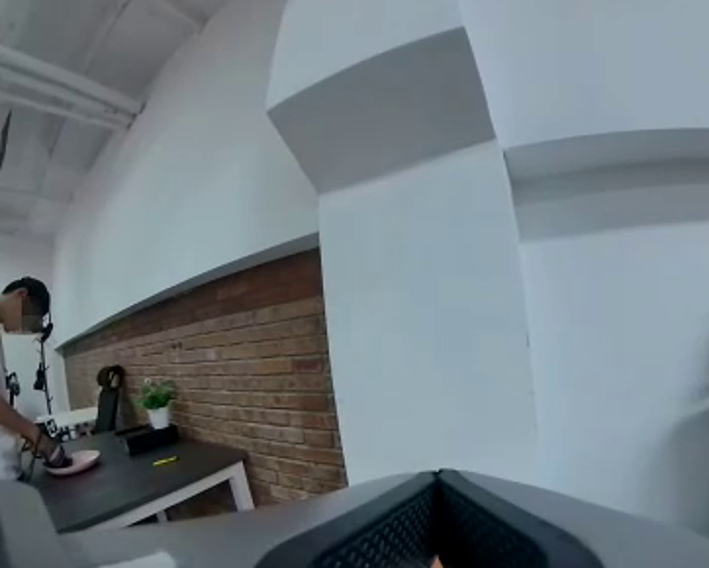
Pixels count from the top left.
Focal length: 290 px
Measured from the camera, is the surface at (435, 271) farther than the brick wall at (239, 371)? Return a boolean.
False
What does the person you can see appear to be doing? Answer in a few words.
Handling a dish on a table
Estimate how far the surface at (508, 535) lies from the surface at (373, 371) in the physical scene. [millimeters]
545
How far are the surface at (498, 473) and the brick wall at (239, 371) from each other (millimeters)?
991
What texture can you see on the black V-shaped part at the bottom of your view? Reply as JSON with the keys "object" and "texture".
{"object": "black V-shaped part", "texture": "fine raised grid or mesh-like pattern"}
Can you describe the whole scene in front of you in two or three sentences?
I see a tilted view of a bright room with tall white walls, a white ceiling and a section of exposed brick. On the left, a person in a dark cap reaches over a dark tabletop that holds a pinkish dish, a green plant in a white pot, a black box-like object and a small yellow item. Along the bottom edge there is a grey surface with a black, textured, V-shaped part.
How distant is the surface at (602, 69) from the surface at (472, 147) (millimeters)?
330
